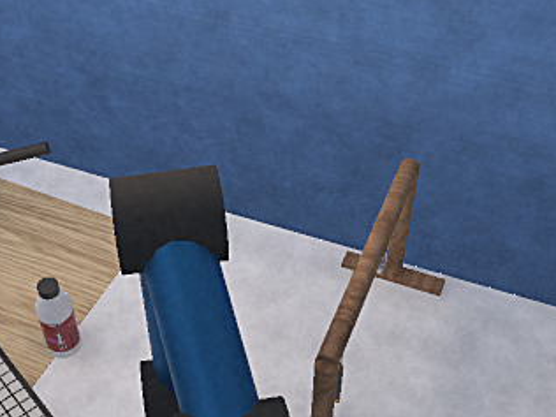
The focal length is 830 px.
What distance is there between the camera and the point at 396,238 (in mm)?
1252

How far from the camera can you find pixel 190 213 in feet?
2.63

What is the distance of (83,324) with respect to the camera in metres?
1.26

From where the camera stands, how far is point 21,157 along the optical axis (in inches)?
53.49

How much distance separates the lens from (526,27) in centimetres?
126.9

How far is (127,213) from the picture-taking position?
0.80m

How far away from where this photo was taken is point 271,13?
4.650ft

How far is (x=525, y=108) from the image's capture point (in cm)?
136.6

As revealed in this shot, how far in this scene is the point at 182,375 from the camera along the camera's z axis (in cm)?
78.4
